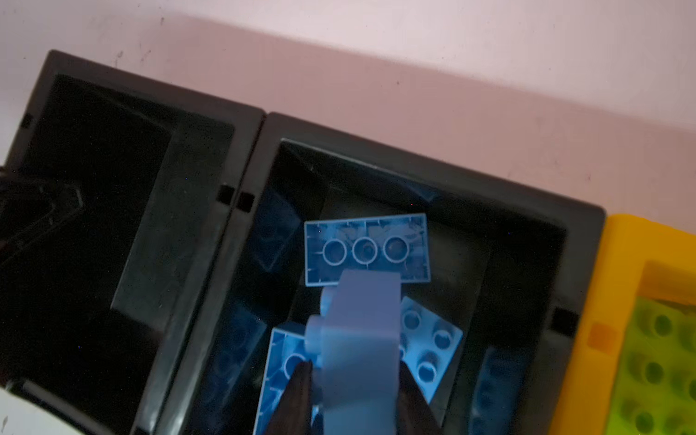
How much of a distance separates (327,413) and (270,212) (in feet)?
0.24

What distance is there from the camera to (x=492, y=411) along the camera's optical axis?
11.4cm

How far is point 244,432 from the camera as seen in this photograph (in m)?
0.17

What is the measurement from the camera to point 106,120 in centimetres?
18.0

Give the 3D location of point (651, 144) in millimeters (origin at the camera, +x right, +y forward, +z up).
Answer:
(156, 155, 35)

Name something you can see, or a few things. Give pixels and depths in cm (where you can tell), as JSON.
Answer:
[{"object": "pale blue brick", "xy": [361, 334]}, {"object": "blue bricks", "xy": [365, 250], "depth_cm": 15.6}]

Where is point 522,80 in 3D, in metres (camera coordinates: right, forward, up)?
(0.100, 0.171, 0.073)

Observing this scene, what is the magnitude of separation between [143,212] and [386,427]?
0.21m

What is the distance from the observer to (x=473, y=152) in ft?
0.57

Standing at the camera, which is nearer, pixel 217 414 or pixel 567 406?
pixel 567 406

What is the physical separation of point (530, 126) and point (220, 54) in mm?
210

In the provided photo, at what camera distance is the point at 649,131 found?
0.511 ft

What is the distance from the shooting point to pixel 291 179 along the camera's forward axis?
139 mm

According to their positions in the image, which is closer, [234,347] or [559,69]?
[234,347]

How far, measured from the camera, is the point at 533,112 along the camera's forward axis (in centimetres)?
16.9

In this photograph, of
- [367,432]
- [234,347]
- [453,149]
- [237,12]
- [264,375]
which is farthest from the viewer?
[237,12]

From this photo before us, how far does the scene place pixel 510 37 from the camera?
0.574 ft

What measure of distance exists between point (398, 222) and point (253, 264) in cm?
7.0
